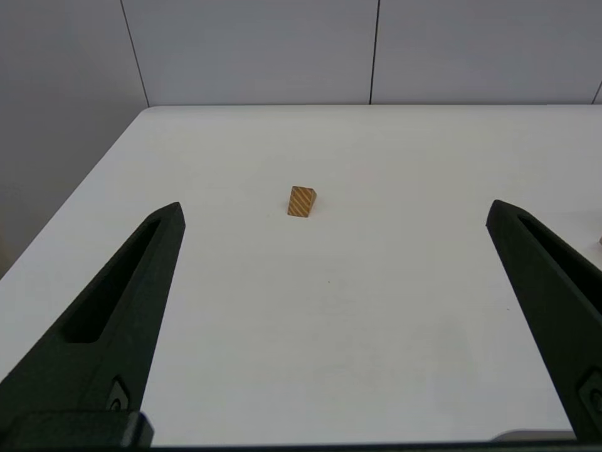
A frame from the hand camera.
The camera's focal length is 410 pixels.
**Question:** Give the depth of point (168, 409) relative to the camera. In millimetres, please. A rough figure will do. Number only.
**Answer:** 291

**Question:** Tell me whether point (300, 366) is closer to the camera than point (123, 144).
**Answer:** yes

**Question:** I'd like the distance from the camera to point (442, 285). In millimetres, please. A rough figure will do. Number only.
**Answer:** 378

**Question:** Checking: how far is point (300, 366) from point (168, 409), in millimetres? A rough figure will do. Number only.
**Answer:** 101

